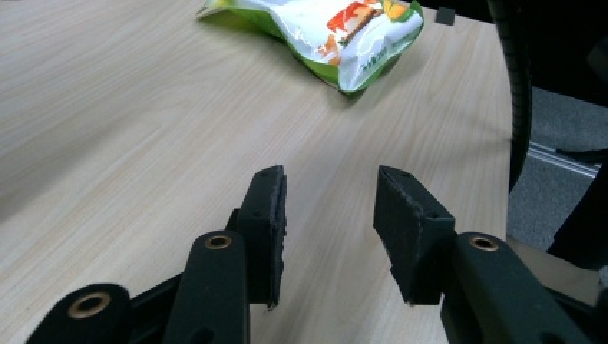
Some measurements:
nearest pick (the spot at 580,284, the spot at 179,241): the spot at 179,241
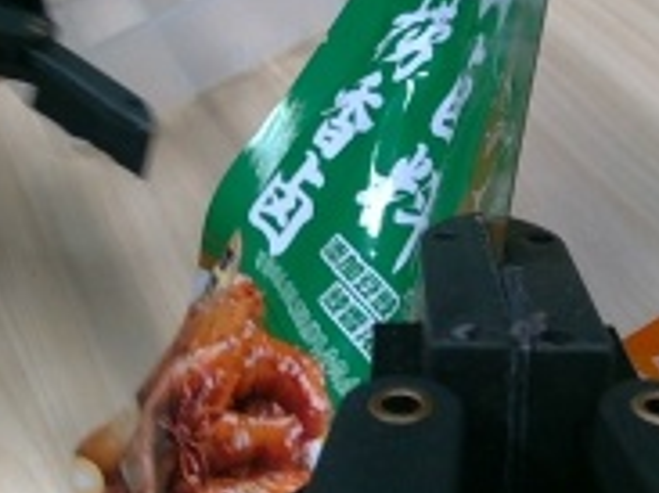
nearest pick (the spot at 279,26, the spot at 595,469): the spot at 595,469
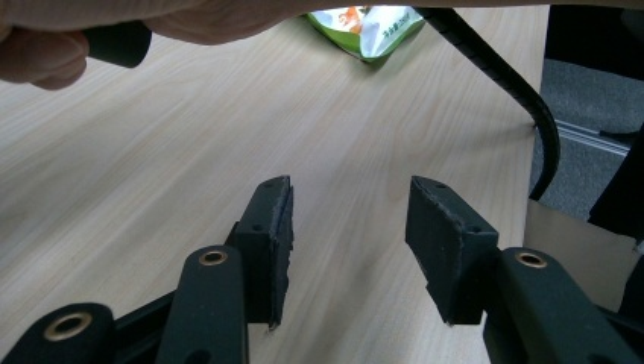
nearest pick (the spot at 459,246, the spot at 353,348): the spot at 459,246
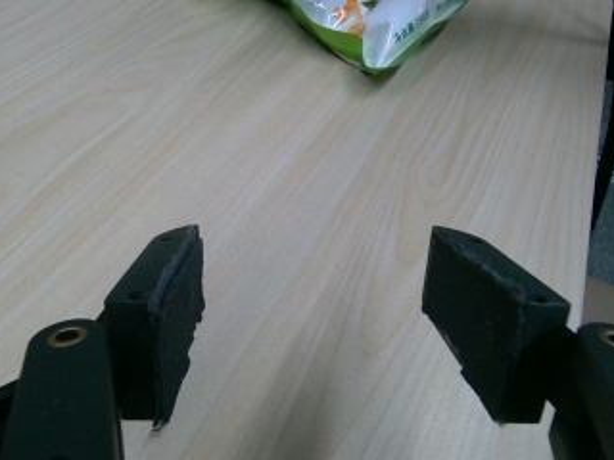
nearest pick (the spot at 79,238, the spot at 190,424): the spot at 190,424
